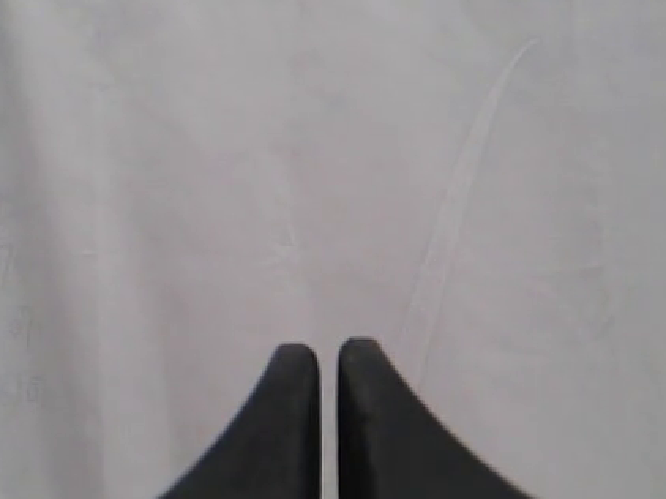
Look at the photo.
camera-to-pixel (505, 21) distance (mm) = 833
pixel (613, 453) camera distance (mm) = 773
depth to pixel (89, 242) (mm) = 827
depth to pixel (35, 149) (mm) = 838
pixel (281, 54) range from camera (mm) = 840
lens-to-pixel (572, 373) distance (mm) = 782
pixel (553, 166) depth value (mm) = 807
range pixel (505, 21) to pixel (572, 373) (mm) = 370
